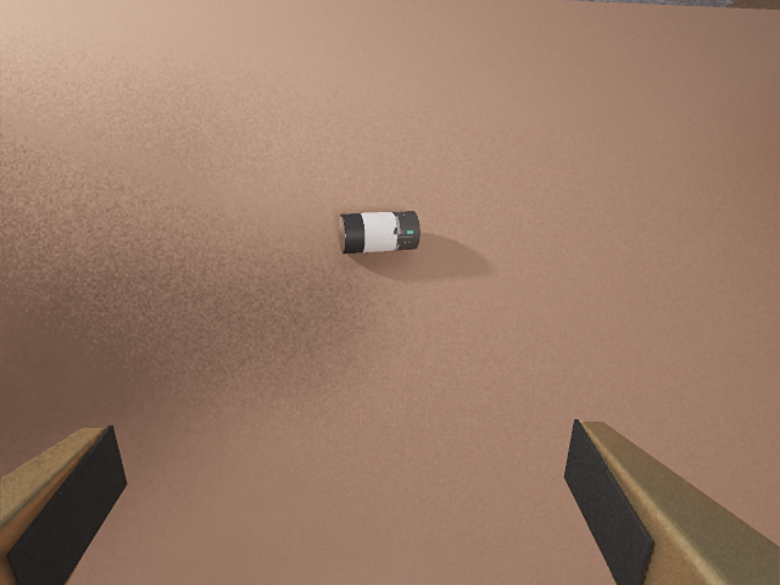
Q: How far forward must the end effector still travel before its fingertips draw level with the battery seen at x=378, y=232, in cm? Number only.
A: 22.0
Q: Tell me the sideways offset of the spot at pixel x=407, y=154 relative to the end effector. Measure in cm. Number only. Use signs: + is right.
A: +3.2
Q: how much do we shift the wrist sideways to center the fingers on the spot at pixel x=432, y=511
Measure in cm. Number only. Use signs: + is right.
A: +3.6
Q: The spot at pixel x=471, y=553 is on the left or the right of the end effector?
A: right
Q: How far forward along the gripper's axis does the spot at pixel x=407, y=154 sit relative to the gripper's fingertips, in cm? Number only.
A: 30.4
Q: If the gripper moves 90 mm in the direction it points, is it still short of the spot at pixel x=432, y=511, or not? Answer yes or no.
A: Yes.
